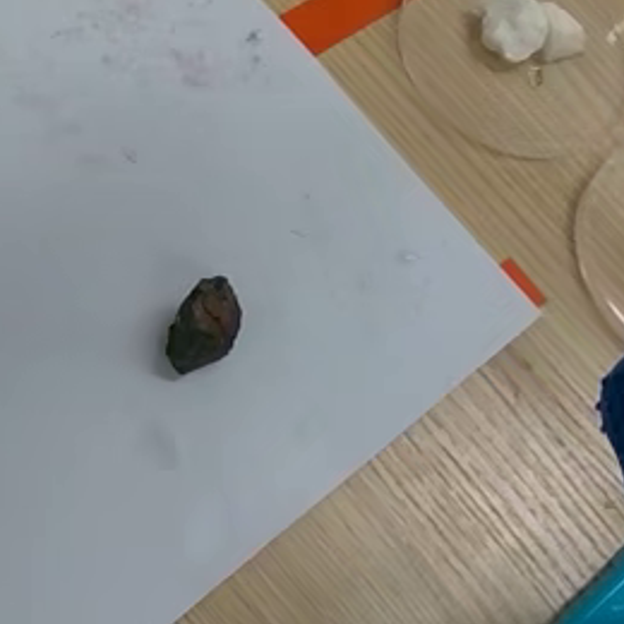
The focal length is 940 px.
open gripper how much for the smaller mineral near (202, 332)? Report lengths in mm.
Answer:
17
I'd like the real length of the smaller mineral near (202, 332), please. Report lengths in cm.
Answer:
2.8
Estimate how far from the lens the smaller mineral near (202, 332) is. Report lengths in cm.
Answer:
26.4
